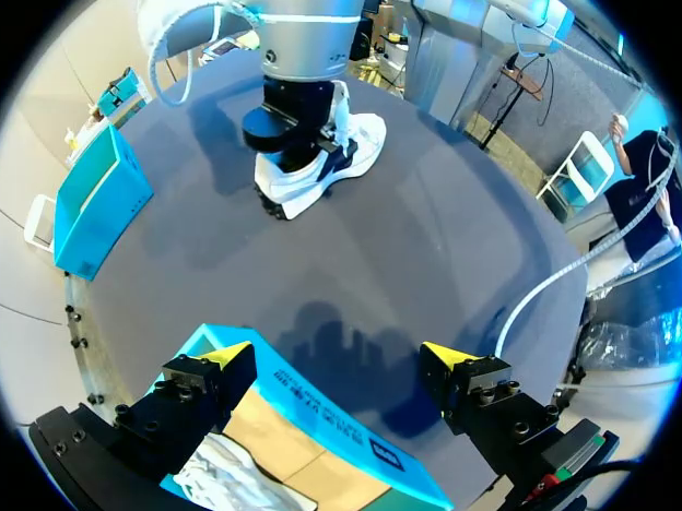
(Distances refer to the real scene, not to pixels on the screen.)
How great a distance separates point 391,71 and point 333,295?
2.18 m

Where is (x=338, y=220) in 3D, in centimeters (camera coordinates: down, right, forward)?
(-6.0, -0.5, 38.8)

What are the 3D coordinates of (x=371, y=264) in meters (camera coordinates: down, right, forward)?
(0.015, 0.048, 0.364)

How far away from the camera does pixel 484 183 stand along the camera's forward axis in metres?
0.43

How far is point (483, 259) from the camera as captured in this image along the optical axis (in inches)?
14.78

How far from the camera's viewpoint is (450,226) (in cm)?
39.3

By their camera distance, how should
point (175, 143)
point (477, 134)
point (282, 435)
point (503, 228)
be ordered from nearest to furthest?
point (282, 435) → point (503, 228) → point (175, 143) → point (477, 134)

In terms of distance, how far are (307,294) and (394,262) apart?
14.6 cm

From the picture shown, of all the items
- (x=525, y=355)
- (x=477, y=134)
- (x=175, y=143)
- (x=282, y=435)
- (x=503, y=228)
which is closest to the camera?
(x=282, y=435)

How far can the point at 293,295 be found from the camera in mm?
344

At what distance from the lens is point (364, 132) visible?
39.5 cm

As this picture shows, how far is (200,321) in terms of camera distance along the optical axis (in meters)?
0.32

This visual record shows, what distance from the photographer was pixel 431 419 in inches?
11.13

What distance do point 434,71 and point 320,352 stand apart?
3.024ft

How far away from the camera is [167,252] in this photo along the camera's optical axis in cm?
35.8

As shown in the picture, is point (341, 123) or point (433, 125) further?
point (433, 125)

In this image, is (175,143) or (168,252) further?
(175,143)

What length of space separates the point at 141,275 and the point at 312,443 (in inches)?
17.56

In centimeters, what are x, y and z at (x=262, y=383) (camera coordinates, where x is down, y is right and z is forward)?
(12.0, -7.3, 18.4)

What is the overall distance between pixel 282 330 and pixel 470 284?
1.059ft

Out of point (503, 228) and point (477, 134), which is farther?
point (477, 134)

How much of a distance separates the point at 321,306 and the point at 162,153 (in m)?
0.59

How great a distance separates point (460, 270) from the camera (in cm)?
36.7
